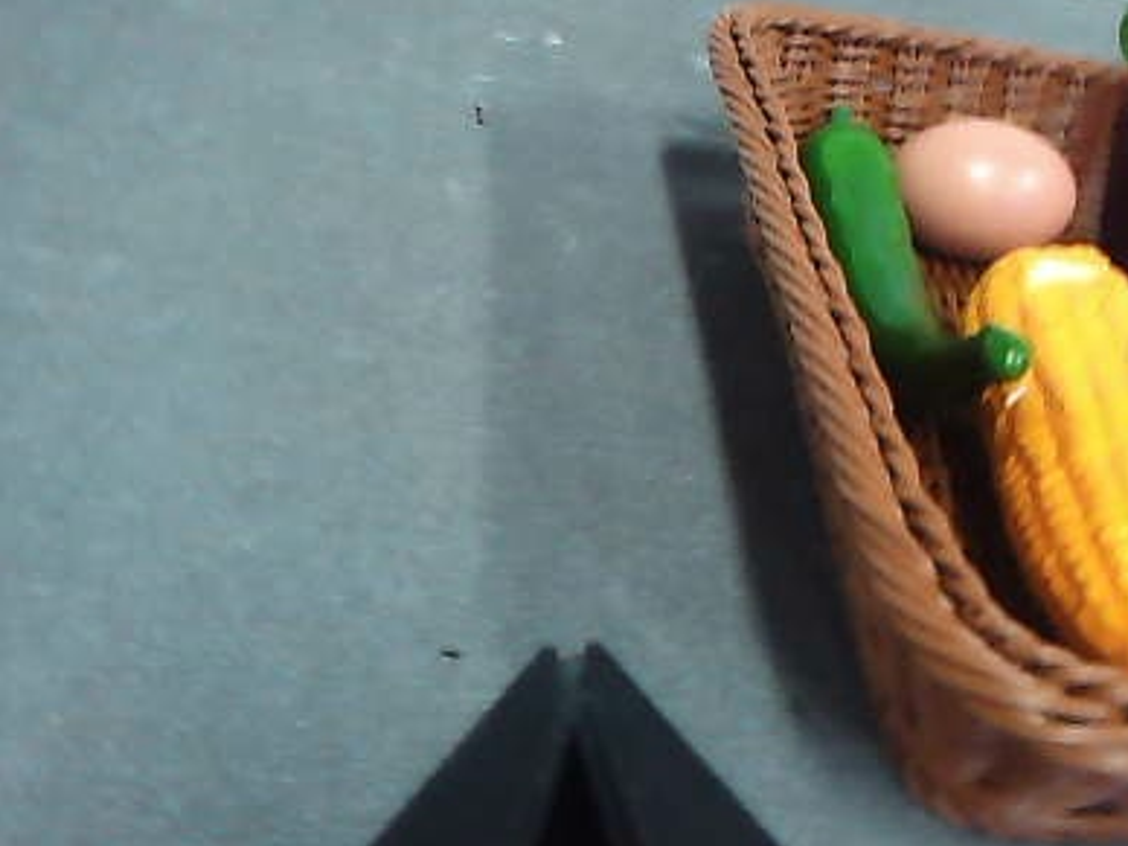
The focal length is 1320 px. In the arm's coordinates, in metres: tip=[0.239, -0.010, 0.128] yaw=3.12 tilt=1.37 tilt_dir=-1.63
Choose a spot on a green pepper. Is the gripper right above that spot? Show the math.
Green pepper: pixel (876, 242)
Spot straight below the gripper: below the image
Gap right in the image ≈ 0.098 m
Gap up in the image ≈ 0.244 m
Image right, in the arm's axes = (cos(yaw), sin(yaw)) = (cos(3.12), sin(3.12)) = (-1.000, 0.022)
Image up, in the arm's axes = (-sin(yaw), cos(yaw)) = (-0.022, -1.000)
Move = gap right × image right + gap up × image up = 0.098 × (-1.000, 0.022) + 0.244 × (-0.022, -1.000) = (-0.103, -0.242) m
Goal = tip + move = (0.239, -0.010) + (-0.103, -0.242) = (0.136, -0.252) m
Length of the move = √((-0.103)² + (-0.242)²) = 0.263 m
Lined up (within 0.02 m)? 0.263 ≥ 0.02, so no
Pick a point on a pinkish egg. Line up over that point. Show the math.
Pinkish egg: pixel (989, 190)
Spot straight below the gripper: below the image
Gap right in the image ≈ 0.144 m
Gap up in the image ≈ 0.293 m
Image right, in the arm's axes = (cos(yaw), sin(yaw)) = (cos(3.12), sin(3.12)) = (-1.000, 0.022)
Image up, in the arm's axes = (-sin(yaw), cos(yaw)) = (-0.022, -1.000)
Move = gap right × image right + gap up × image up = 0.144 × (-1.000, 0.022) + 0.293 × (-0.022, -1.000) = (-0.150, -0.290) m
Goal = tip + move = (0.239, -0.010) + (-0.150, -0.290) = (0.089, -0.300) m
Length of the move = √((-0.150)² + (-0.290)²) = 0.326 m
Lined up already (within 0.02 m)? 0.326 ≥ 0.02, so no
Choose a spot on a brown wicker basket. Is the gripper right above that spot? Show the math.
Brown wicker basket: pixel (989, 713)
Spot straight below the gripper: below the image
Gap right in the image ≈ 0.079 m
Gap up in the image ≈ 0.062 m
Image right, in the arm's axes = (cos(yaw), sin(yaw)) = (cos(3.12), sin(3.12)) = (-1.000, 0.022)
Image up, in the arm's axes = (-sin(yaw), cos(yaw)) = (-0.022, -1.000)
Move = gap right × image right + gap up × image up = 0.079 × (-1.000, 0.022) + 0.062 × (-0.022, -1.000) = (-0.080, -0.060) m
Goal = tip + move = (0.239, -0.010) + (-0.080, -0.060) = (0.159, -0.070) m
Length of the move = √((-0.080)² + (-0.060)²) = 0.100 m
Lined up (within 0.02 m)? 0.100 ≥ 0.02, so no
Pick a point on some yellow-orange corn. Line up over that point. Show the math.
Yellow-orange corn: pixel (1112, 460)
Spot straight below the gripper: below the image
Gap right in the image ≈ 0.125 m
Gap up in the image ≈ 0.138 m
Image right, in the arm's axes = (cos(yaw), sin(yaw)) = (cos(3.12), sin(3.12)) = (-1.000, 0.022)
Image up, in the arm's axes = (-sin(yaw), cos(yaw)) = (-0.022, -1.000)
Move = gap right × image right + gap up × image up = 0.125 × (-1.000, 0.022) + 0.138 × (-0.022, -1.000) = (-0.128, -0.135) m
Goal = tip + move = (0.239, -0.010) + (-0.128, -0.135) = (0.111, -0.145) m
Length of the move = √((-0.128)² + (-0.135)²) = 0.186 m
Lined up already (within 0.02 m)? 0.186 ≥ 0.02, so no
